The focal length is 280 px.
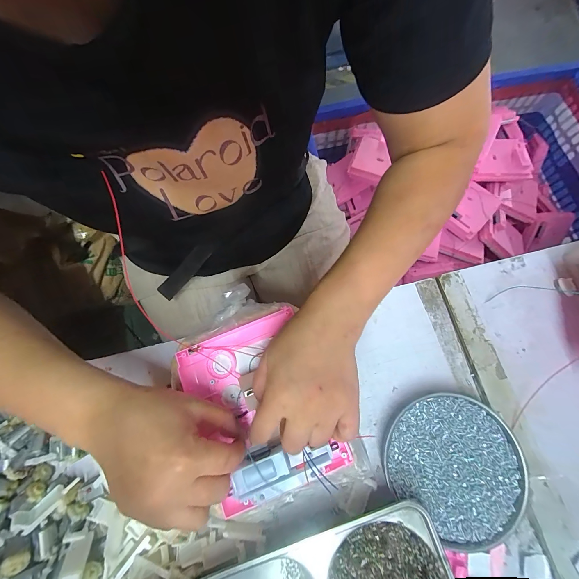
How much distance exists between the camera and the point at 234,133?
21.0cm

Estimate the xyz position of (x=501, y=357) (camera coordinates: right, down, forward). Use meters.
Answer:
(0.245, 0.078, 0.321)

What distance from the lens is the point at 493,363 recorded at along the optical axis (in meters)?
0.32

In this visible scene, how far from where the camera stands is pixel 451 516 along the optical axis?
0.27 m

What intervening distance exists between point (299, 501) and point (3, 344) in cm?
31.3

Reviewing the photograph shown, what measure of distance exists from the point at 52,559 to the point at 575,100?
56.33 inches

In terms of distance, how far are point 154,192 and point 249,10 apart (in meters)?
0.14

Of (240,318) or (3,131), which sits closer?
(3,131)

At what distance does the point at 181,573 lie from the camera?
262mm

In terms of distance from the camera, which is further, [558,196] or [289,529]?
[558,196]

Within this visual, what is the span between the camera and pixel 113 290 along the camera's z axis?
915 mm

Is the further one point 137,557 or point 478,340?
point 478,340

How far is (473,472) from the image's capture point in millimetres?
280

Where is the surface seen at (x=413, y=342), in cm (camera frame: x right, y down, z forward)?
(15.0, 6.4, 33.5)

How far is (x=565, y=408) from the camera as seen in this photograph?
0.992ft

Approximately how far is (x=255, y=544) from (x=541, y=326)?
396 millimetres

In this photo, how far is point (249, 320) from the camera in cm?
30.4

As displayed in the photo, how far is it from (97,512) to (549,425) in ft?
1.58

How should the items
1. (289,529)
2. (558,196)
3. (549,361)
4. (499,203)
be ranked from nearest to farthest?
(289,529) < (549,361) < (499,203) < (558,196)

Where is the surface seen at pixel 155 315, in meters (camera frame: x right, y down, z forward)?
(-0.214, 0.042, 0.443)

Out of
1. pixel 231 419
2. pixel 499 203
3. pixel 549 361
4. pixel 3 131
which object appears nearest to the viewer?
pixel 3 131

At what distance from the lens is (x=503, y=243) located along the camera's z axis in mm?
733

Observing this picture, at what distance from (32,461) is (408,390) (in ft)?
1.35
